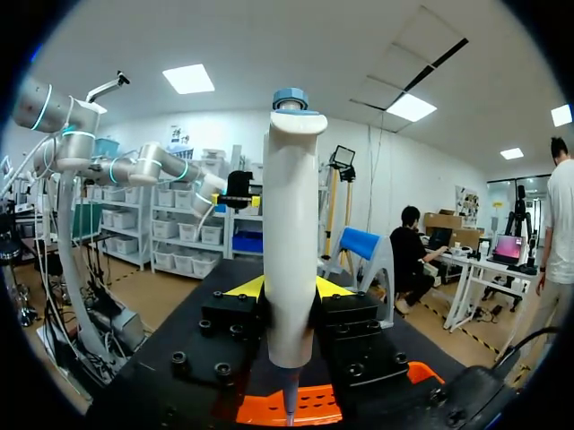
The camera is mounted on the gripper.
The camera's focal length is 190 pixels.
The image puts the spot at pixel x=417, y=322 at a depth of five feet.
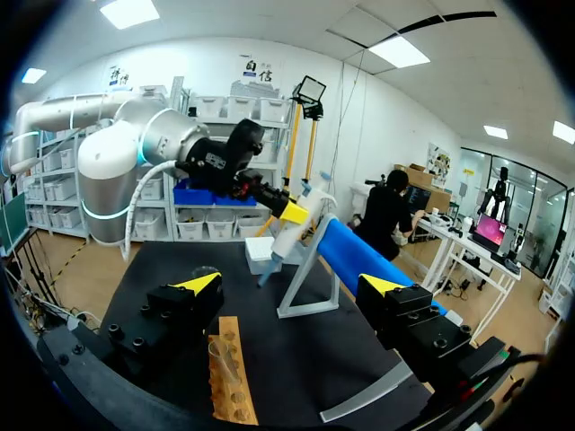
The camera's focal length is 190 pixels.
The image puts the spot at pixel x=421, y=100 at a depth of eight feet.
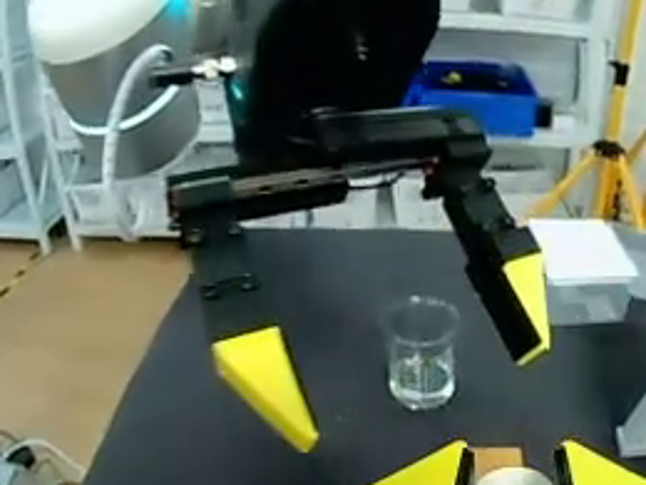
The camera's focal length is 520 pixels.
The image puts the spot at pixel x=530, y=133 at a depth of six feet.
